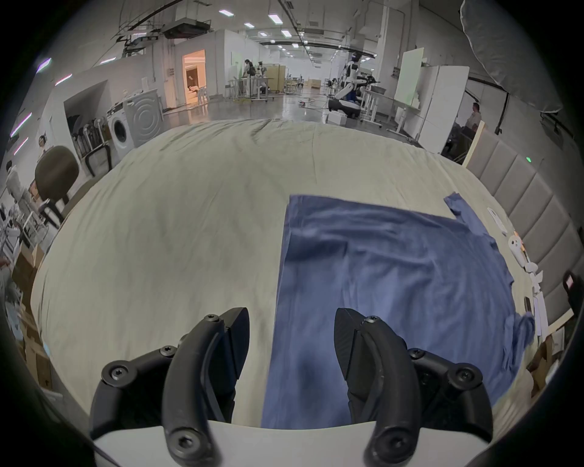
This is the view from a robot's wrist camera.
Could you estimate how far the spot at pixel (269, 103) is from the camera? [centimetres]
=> 377.7 cm
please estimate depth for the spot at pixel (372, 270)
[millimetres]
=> 230 mm
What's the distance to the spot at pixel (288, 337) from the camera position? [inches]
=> 6.7 in
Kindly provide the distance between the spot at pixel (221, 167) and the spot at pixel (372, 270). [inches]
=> 15.9 in
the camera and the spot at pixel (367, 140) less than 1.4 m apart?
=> yes
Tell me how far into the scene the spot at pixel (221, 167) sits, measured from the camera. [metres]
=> 0.395 m
